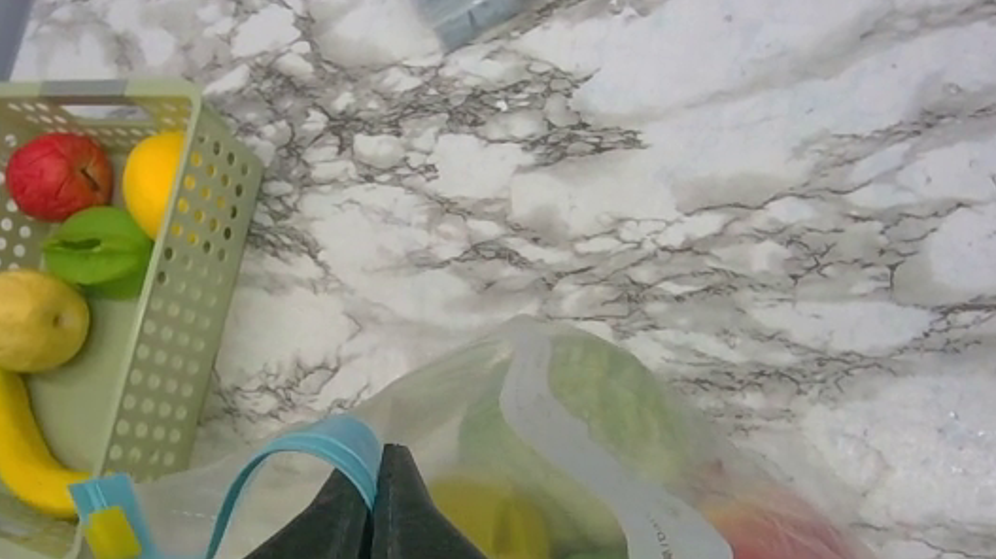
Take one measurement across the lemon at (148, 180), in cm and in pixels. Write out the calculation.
Real span: about 5.8 cm
Endpoints: (138, 224), (159, 135)
Span in pixels = sqrt((159 - 138)^2 + (224 - 135)^2) = 91 px
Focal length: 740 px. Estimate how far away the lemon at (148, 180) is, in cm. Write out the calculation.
Depth = focal length * real span / span in pixels = 740 * 5.8 / 91 = 47.2 cm
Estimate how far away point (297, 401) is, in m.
0.46
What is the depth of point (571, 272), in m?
0.41
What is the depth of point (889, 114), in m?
0.36
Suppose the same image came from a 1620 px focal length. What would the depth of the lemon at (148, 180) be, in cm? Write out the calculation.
Depth = focal length * real span / span in pixels = 1620 * 5.8 / 91 = 103.3 cm
